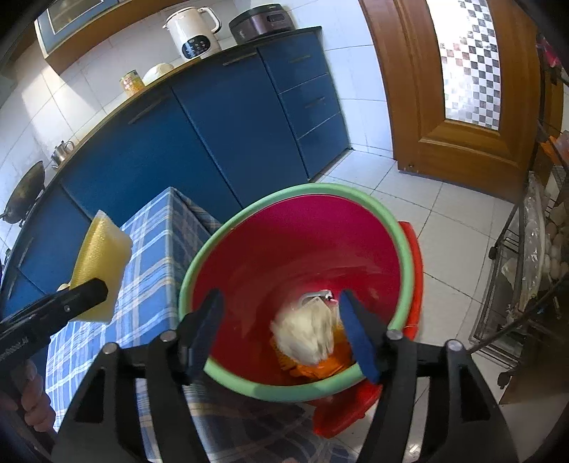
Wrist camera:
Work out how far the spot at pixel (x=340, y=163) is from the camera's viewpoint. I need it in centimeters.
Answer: Looks like 118.5 centimeters.
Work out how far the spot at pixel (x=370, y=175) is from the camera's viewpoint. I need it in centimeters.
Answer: Looks like 103.9 centimeters.
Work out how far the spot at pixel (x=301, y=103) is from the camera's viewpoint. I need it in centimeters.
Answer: Looks like 86.9 centimeters.
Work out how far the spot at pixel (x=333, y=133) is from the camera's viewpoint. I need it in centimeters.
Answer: Looks like 108.5 centimeters.
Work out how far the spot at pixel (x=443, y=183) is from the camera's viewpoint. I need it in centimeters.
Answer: Looks like 82.6 centimeters.
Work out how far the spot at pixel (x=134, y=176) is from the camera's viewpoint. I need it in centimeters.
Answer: Looks like 56.2 centimeters.
